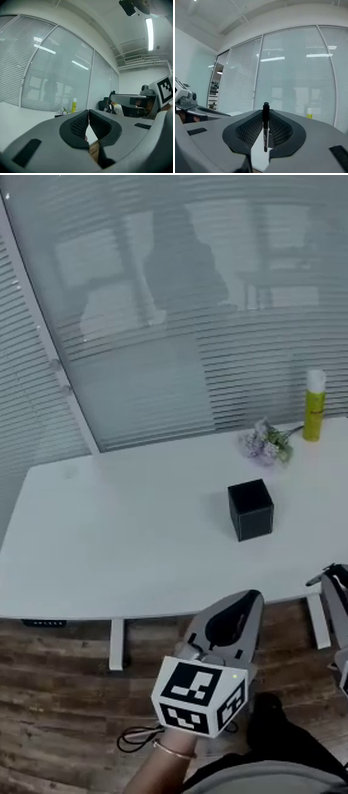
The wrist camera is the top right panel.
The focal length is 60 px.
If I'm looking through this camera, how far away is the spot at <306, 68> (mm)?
About 667 mm
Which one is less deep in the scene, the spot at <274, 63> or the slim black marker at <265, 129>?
The slim black marker at <265, 129>
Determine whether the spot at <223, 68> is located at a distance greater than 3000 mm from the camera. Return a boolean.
False
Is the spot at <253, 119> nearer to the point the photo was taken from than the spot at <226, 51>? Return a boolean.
True
